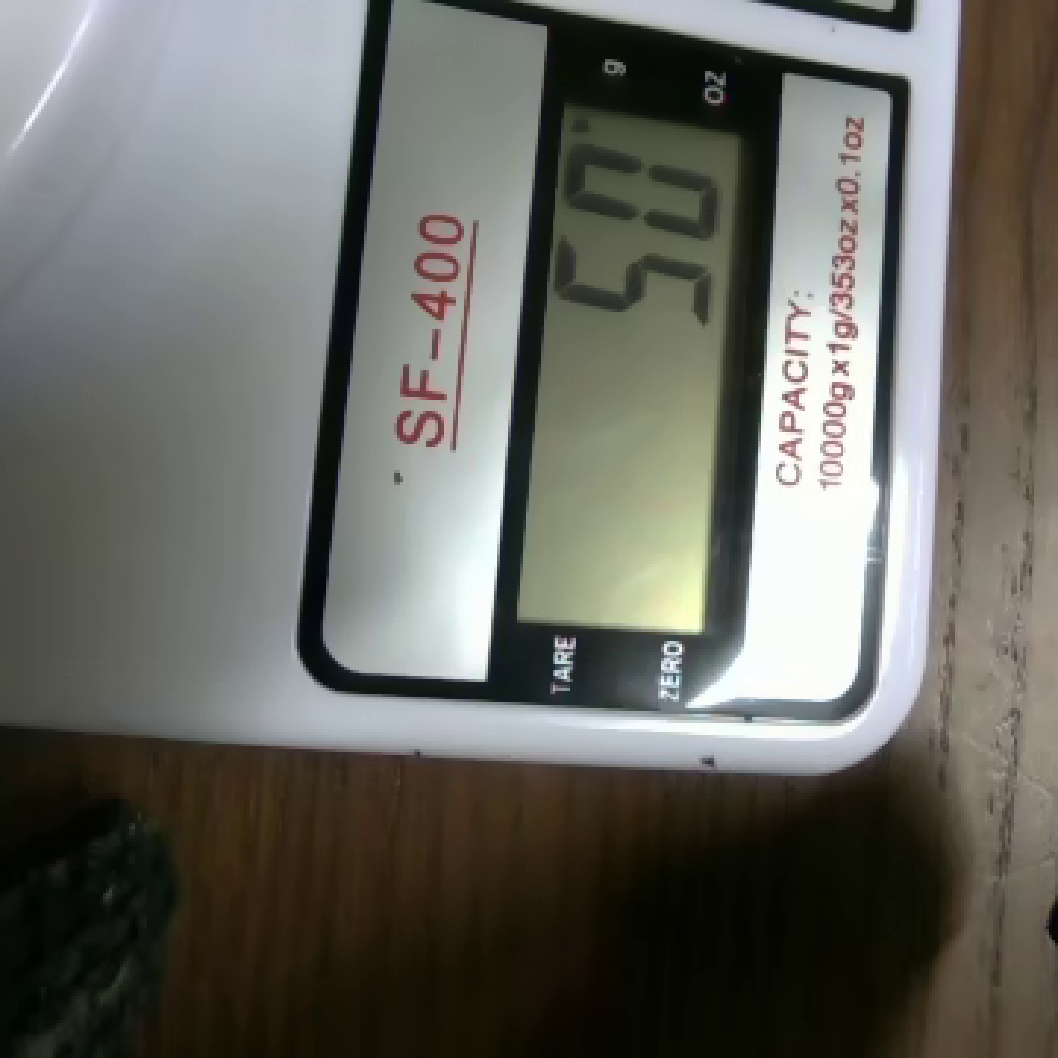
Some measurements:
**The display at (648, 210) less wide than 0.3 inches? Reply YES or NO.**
NO

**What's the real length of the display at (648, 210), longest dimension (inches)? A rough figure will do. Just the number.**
2

